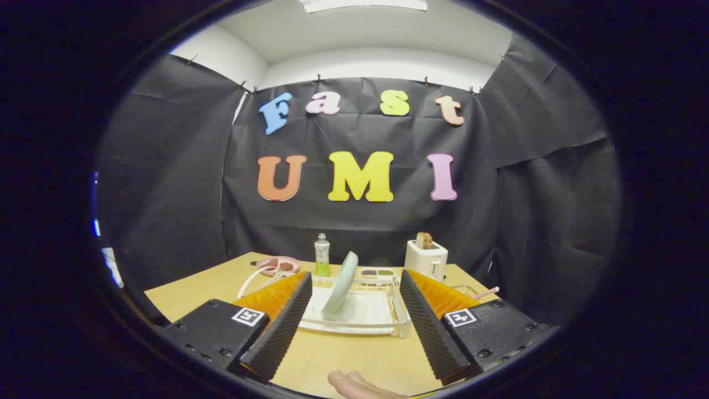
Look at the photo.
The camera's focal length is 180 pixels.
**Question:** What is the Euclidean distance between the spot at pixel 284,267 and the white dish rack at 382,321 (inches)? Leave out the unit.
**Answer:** 20.3

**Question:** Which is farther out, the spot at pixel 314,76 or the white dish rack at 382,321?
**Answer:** spot at pixel 314,76

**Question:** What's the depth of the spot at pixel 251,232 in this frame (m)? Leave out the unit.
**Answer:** 0.906

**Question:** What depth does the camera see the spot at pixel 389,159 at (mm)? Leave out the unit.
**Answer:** 966

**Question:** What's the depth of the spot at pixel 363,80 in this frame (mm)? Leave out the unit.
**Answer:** 976

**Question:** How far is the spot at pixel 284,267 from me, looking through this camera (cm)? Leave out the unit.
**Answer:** 69.6

